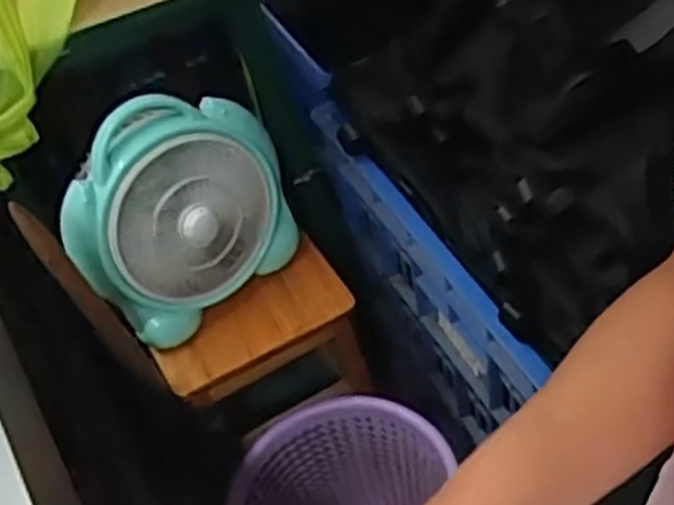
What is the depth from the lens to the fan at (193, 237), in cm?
89.0
